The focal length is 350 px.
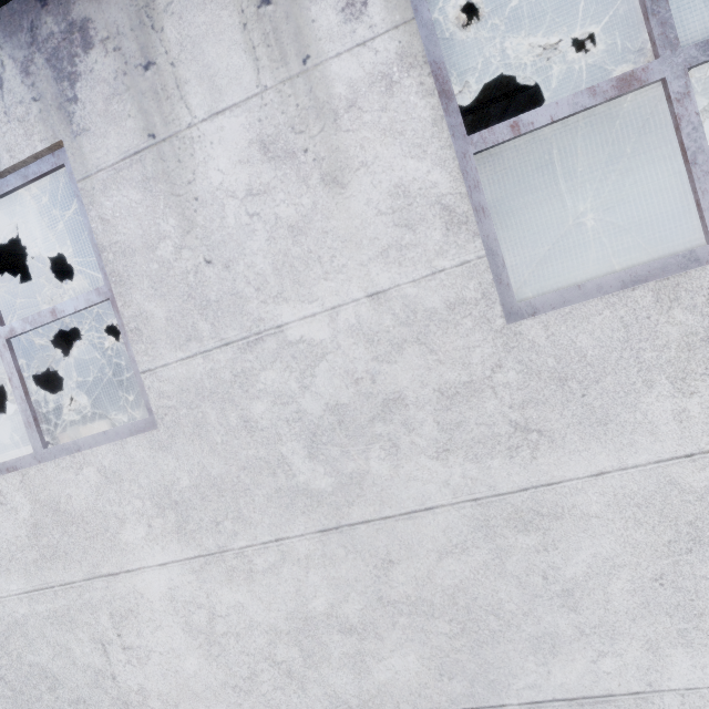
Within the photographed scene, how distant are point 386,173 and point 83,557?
3516 mm

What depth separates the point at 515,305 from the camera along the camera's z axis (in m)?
2.07

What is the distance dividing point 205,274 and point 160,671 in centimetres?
299

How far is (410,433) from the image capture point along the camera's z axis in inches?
86.0

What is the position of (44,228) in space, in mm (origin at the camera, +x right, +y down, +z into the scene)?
(-4903, -1991, 5613)

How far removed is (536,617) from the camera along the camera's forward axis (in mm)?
2145

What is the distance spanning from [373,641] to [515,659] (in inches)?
34.7

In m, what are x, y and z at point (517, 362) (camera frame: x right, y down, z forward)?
(0.94, 0.05, 2.04)

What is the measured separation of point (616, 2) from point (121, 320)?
7169 millimetres

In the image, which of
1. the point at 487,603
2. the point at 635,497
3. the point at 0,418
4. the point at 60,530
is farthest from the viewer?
the point at 0,418

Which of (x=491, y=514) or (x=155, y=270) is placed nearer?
(x=491, y=514)

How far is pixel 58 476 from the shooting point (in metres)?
2.69

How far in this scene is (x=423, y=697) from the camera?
2.32 meters

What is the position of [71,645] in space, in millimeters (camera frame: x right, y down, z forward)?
(-2246, 2307, 2812)

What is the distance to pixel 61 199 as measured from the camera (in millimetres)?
4855

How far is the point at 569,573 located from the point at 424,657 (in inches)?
42.4

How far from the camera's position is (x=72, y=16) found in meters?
2.34

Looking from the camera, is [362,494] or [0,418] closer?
[362,494]

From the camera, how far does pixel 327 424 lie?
2.27 meters

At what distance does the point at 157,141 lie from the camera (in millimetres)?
2311

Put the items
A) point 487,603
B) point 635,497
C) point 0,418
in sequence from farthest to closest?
1. point 0,418
2. point 487,603
3. point 635,497

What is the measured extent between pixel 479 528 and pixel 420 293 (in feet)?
4.84

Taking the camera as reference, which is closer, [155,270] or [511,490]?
[511,490]
